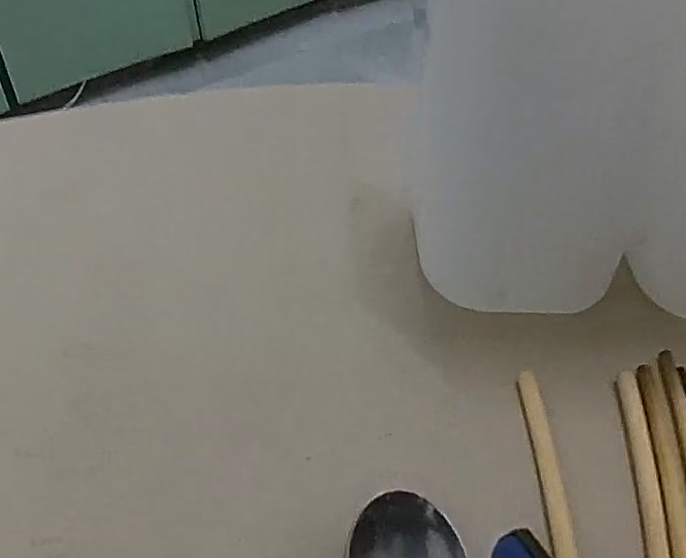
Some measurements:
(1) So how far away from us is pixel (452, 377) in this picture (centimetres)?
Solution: Somewhere near 17.1cm.
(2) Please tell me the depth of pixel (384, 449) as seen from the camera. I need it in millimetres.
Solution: 154mm.
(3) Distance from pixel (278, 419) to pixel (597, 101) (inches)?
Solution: Roughly 4.5in in a straight line.
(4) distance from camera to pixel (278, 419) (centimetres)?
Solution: Maybe 16.1cm.
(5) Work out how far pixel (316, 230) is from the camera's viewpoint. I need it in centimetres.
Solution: I'd say 21.6cm.
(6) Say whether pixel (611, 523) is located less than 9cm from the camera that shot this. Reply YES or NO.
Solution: NO
